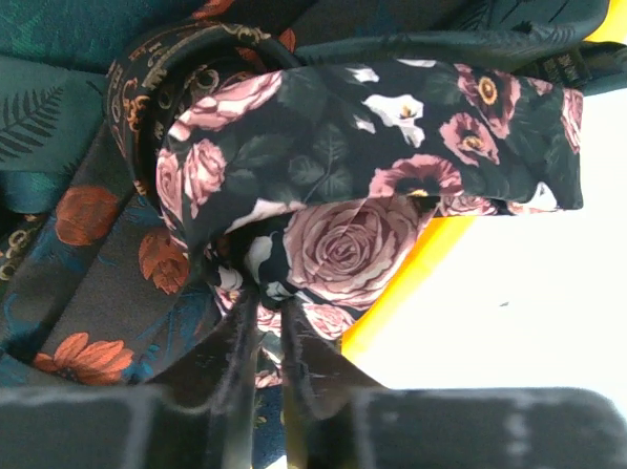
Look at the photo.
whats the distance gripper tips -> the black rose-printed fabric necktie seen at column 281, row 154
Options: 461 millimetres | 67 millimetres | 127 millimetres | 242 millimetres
67 millimetres
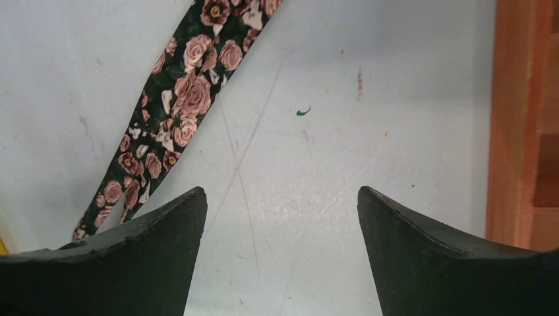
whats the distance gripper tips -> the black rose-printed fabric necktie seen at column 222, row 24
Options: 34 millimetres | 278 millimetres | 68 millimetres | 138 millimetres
138 millimetres
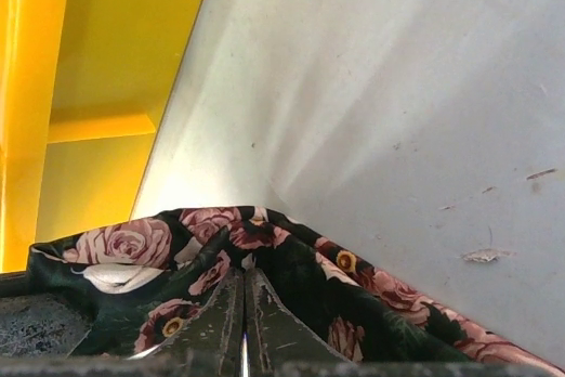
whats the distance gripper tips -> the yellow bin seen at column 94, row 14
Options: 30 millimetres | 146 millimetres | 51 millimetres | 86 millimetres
86 millimetres
